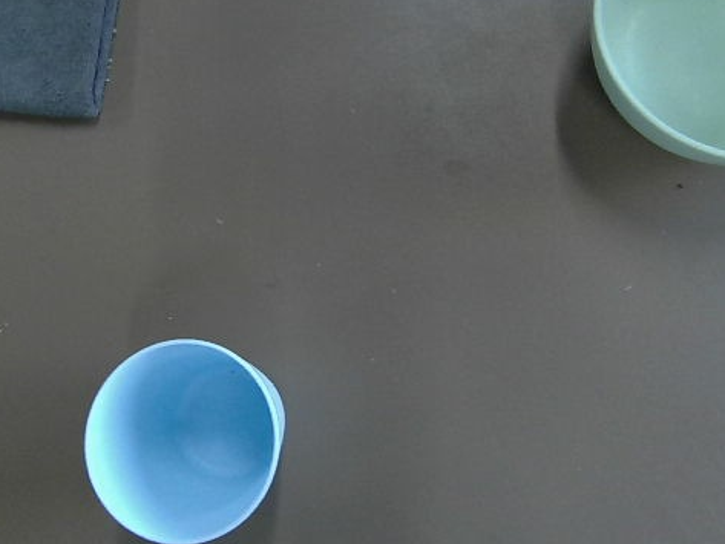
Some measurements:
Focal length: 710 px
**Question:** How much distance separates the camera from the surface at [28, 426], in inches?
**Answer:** 14.2 inches

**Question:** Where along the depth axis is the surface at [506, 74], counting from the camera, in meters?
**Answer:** 0.374 meters

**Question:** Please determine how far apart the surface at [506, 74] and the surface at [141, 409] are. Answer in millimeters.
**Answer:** 249 millimeters

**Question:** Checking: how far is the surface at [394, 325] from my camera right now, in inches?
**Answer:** 14.2 inches

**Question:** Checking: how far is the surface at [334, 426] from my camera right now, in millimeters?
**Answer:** 355 millimeters

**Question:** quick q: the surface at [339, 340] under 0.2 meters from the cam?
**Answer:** No

